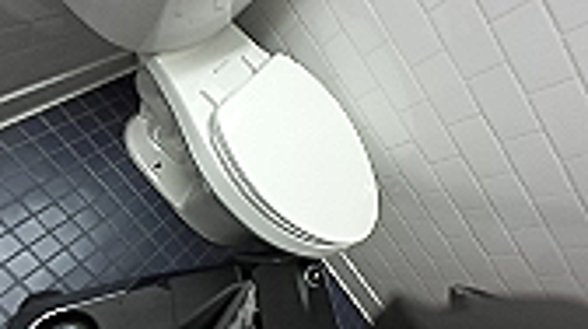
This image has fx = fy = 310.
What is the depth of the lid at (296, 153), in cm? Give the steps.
Actual size ≈ 41.7 cm
Edges: (241, 93), (369, 232)
Size in pixels = √((369 - 241)² + (232 - 93)²) = 189 px
Distance from the camera = focal length × actual size / size in pixels = 310 × 41.7 / 189 = 68.4 cm
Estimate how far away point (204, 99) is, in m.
0.583
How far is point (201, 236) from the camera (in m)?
0.974
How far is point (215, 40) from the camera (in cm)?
65.5
